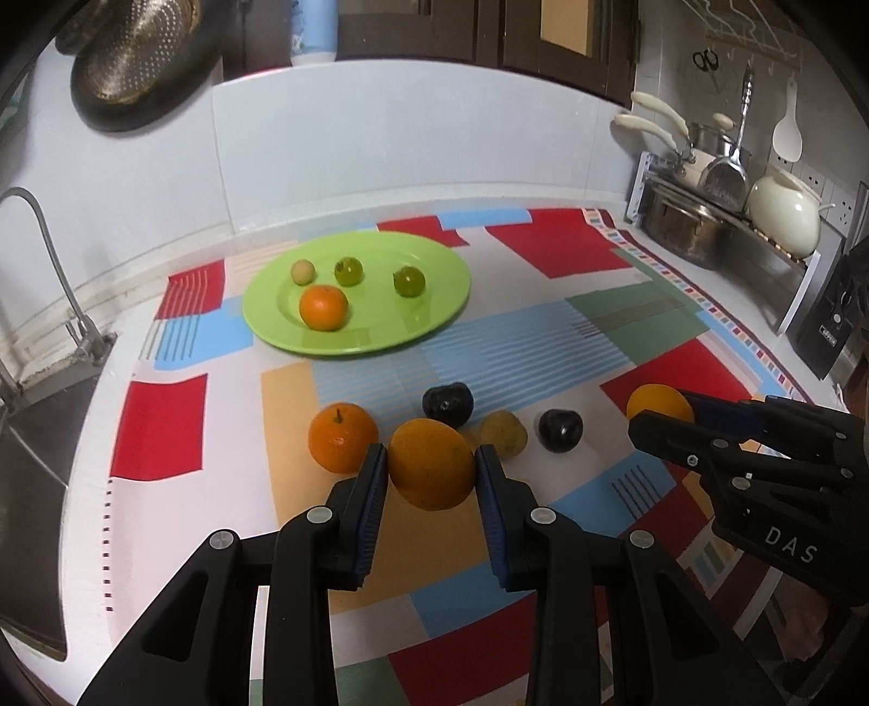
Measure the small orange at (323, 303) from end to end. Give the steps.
Real size ≈ 3.6 cm
Endpoints: (323, 285), (323, 331)
Size in the image = 331 - 285 = 46 px
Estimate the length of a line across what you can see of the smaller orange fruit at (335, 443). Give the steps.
Real size ≈ 3.8 cm
Endpoints: (321, 466), (360, 407)
Size in the image = sqrt((360 - 321)^2 + (466 - 407)^2) = 71 px
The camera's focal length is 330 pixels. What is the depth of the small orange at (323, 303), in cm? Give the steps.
Depth = focal length * real size / size in the image = 330 * 3.6 / 46 = 25.8 cm
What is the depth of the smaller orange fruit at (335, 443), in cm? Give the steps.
Depth = focal length * real size / size in the image = 330 * 3.8 / 71 = 17.7 cm
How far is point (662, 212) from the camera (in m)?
0.46
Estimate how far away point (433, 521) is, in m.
0.16
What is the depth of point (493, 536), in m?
0.08
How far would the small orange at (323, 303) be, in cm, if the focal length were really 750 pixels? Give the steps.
Depth = focal length * real size / size in the image = 750 * 3.6 / 46 = 58.7 cm
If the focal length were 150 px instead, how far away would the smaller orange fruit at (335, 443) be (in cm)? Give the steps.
Depth = focal length * real size / size in the image = 150 * 3.8 / 71 = 8.0 cm
